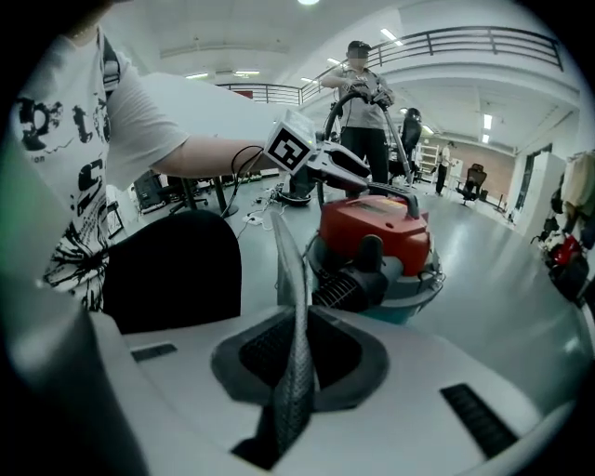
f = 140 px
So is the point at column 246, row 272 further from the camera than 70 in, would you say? no
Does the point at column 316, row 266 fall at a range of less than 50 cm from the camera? yes
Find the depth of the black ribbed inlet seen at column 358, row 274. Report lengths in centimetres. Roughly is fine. 17 cm
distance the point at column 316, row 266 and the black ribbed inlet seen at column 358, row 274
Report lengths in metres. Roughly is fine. 0.11 m
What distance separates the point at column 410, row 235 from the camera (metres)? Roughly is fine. 0.18 m
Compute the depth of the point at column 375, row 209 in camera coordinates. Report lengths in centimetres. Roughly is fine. 24 cm
